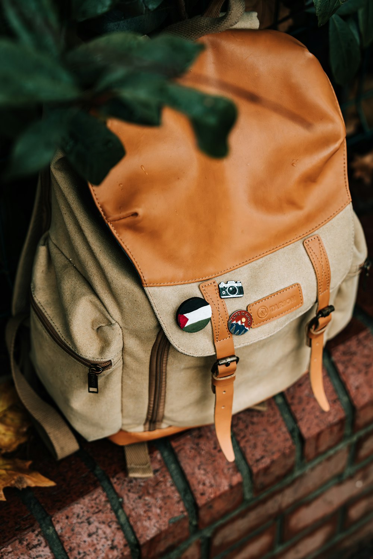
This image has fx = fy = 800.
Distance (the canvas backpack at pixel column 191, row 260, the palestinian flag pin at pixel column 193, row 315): 50 mm
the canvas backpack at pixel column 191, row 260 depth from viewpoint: 728 mm
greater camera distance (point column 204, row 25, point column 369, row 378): Point column 369, row 378
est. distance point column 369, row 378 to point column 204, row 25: 455 mm
